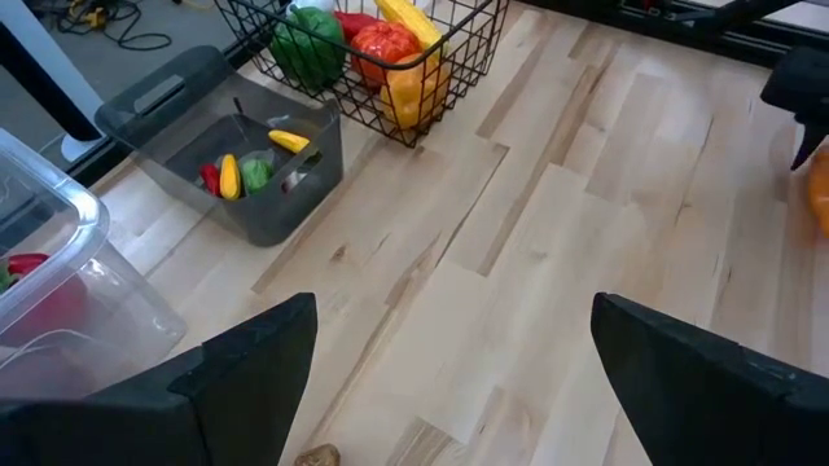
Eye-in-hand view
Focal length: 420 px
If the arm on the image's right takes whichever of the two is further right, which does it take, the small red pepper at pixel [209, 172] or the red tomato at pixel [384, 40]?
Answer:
the red tomato
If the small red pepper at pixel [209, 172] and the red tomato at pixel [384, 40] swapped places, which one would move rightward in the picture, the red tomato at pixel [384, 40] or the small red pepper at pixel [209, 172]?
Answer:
the small red pepper
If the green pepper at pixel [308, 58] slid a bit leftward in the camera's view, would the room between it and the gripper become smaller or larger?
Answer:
larger
